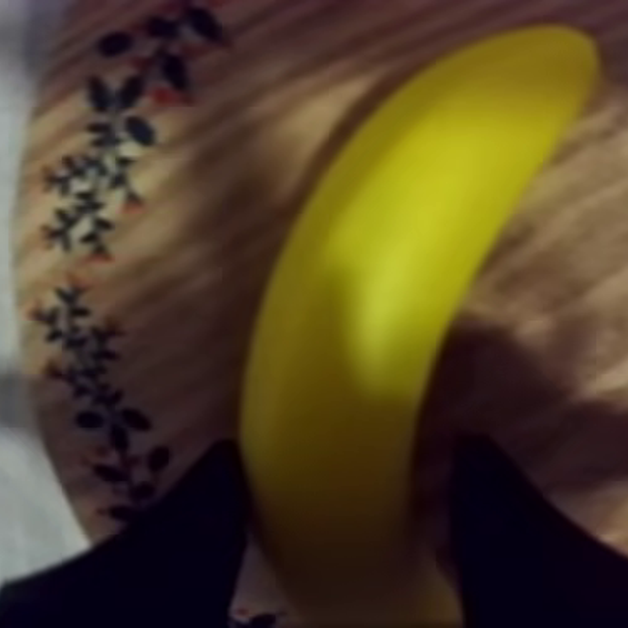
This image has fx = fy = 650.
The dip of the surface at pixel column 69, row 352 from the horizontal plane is 3°.
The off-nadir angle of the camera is 18°.
